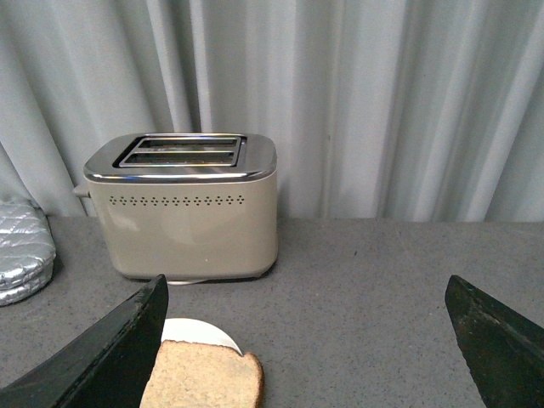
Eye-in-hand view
how far left or right do the fingers have to go to be in line with the toaster at pixel (185, 201)
Measure in cm. Reply in plain English.
The lateral move that lines the hand up with the toaster at pixel (185, 201) is 11.6 cm left.
Please tell me the depth of the toaster at pixel (185, 201) as seen from the camera. Measure in cm. Reply in plain English.
The distance from the camera to the toaster at pixel (185, 201) is 42.0 cm.
